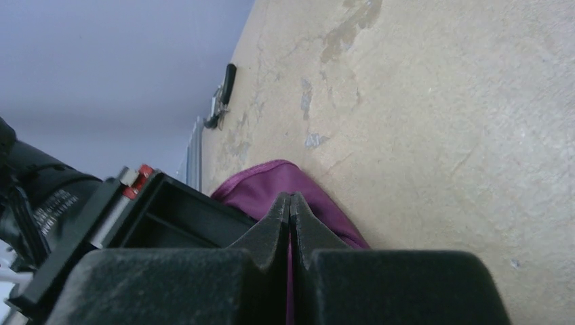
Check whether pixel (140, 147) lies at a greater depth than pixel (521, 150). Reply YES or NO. YES
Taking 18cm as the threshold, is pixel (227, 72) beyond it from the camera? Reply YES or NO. YES
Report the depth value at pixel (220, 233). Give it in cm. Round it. about 17cm
